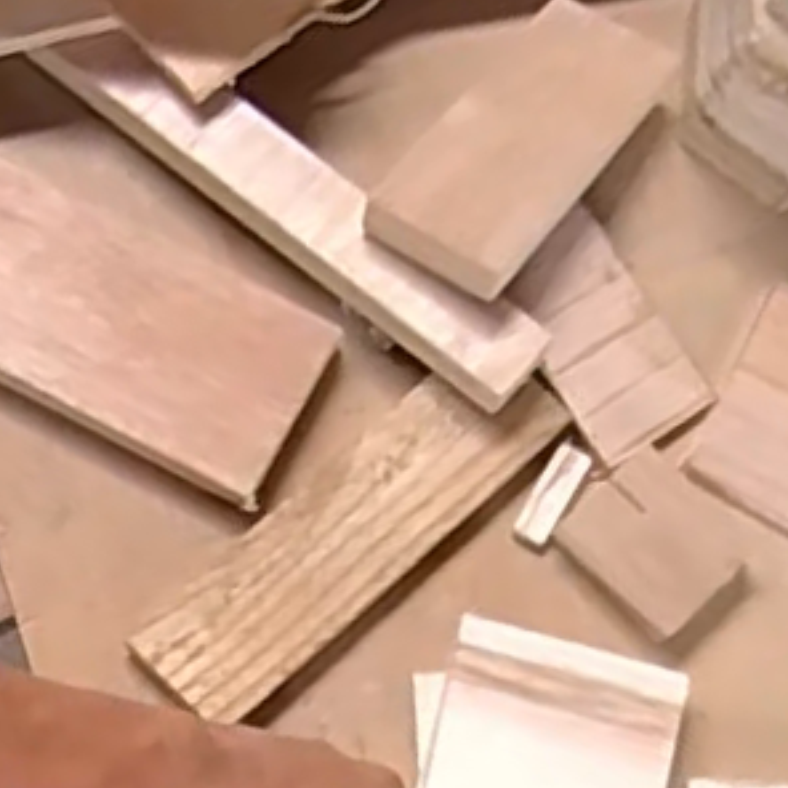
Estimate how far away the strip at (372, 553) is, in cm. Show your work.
Endpoints: (188, 709), (535, 388)
Real size ≈ 18.4 cm
Size in pixels = sqrt((535 - 188)^2 + (709 - 388)^2) = 473 px
Focal length ≈ 1500 px
Depth = focal length * real size / size in pixels = 1500 * 18.4 / 473 = 58.4 cm
